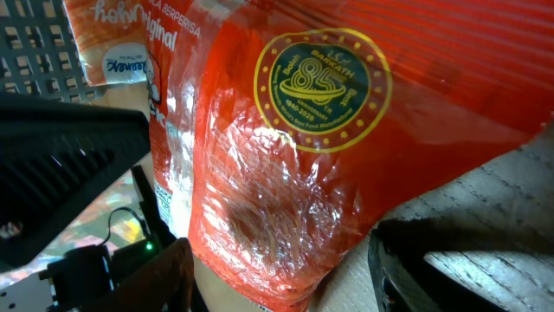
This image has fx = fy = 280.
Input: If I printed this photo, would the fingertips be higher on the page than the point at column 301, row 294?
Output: Yes.
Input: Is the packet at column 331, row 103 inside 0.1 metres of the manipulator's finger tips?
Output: Yes.
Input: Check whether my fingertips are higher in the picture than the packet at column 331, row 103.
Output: No.
